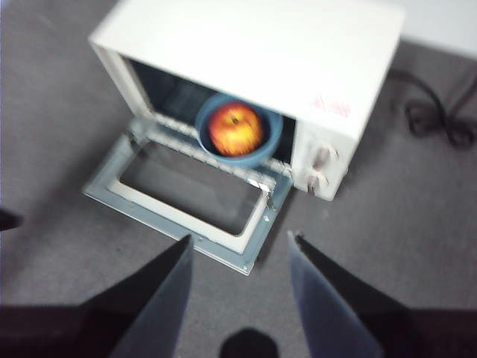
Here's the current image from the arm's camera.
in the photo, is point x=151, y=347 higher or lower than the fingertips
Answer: Lower.
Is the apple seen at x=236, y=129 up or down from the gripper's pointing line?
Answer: Down.
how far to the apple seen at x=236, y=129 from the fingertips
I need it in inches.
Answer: 12.8 inches.
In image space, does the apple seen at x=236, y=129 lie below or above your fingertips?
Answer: Above.
